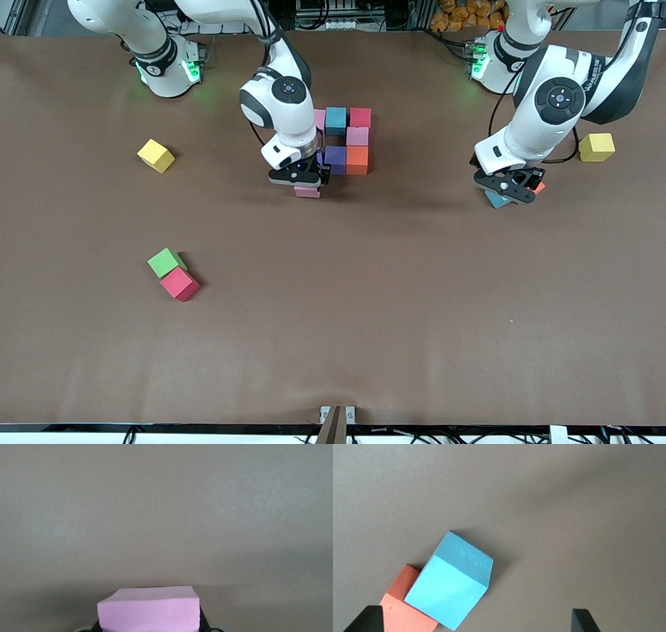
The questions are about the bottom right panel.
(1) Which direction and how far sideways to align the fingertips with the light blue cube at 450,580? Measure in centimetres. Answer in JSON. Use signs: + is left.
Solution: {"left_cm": 3.4}
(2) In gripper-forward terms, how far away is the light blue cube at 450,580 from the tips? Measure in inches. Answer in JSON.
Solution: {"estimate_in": 5.3}
